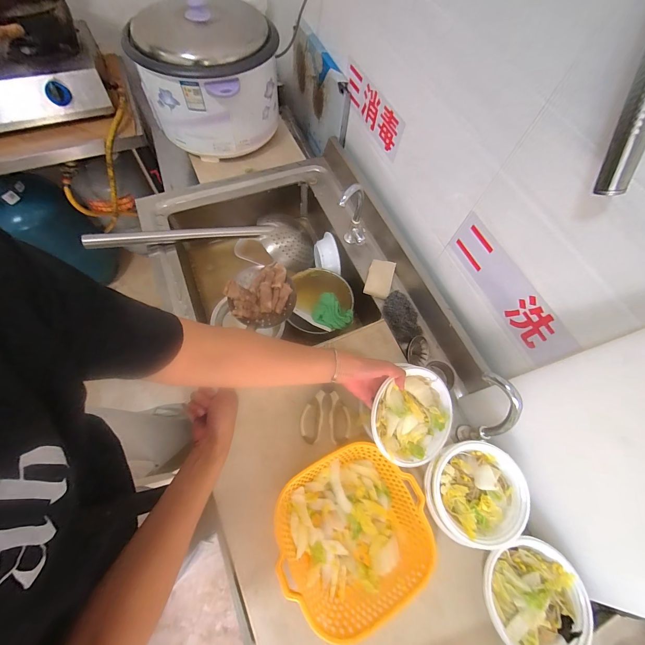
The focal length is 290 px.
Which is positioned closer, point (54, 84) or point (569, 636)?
point (569, 636)

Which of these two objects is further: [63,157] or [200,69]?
[63,157]

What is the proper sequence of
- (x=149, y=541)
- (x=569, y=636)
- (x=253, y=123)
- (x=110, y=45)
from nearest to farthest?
1. (x=149, y=541)
2. (x=569, y=636)
3. (x=253, y=123)
4. (x=110, y=45)

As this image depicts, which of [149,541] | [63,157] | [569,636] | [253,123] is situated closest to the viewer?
[149,541]

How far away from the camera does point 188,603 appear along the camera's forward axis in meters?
1.024

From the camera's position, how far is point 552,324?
0.468 metres

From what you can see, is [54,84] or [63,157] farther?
[63,157]

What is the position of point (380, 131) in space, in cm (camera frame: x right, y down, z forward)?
(14.3, -47.6, 72.8)

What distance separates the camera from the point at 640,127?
274mm

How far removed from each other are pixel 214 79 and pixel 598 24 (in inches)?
27.88

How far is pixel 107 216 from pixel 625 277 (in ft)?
5.119

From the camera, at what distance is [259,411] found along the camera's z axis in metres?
0.572

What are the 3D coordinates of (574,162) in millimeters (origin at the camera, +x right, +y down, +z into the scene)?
(319, -202, 369)

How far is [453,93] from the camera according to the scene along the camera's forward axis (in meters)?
0.519

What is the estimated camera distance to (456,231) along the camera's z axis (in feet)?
1.981

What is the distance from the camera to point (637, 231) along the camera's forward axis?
34.2 cm

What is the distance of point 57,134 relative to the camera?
0.919 meters

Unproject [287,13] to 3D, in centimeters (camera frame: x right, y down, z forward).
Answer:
(-11.4, -101.9, 96.4)

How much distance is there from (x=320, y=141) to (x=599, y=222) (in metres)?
0.897

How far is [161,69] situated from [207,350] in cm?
73.3

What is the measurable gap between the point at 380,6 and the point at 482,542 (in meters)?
1.106

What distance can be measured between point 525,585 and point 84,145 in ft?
5.128

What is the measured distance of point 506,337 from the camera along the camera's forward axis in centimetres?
56.8
